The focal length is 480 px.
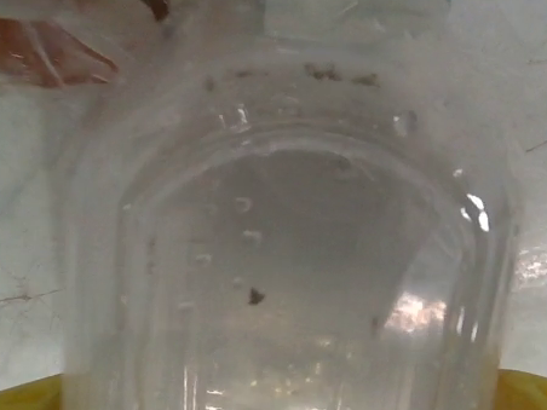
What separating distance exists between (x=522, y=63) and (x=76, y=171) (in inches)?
4.03

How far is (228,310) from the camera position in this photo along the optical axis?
0.231 feet

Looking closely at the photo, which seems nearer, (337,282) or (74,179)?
(337,282)

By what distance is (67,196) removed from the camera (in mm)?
116

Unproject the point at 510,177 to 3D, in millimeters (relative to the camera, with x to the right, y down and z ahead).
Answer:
(52, -6, 103)

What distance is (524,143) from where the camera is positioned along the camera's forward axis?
0.333 feet

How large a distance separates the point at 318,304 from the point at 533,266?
0.064 m

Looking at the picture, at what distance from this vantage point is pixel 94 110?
0.110 metres

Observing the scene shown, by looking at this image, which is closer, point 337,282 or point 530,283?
point 337,282

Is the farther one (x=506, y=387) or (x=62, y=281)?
(x=62, y=281)

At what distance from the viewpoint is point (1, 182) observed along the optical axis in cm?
11.7

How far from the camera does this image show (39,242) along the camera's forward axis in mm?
119

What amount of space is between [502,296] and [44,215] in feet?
0.365

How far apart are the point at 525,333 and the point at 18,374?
13.2 cm

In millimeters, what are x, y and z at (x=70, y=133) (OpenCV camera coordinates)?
(-47, -17, 112)

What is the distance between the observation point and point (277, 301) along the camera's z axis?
7.1 centimetres

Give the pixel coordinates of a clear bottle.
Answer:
[281, 290]

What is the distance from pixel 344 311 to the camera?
0.236 ft
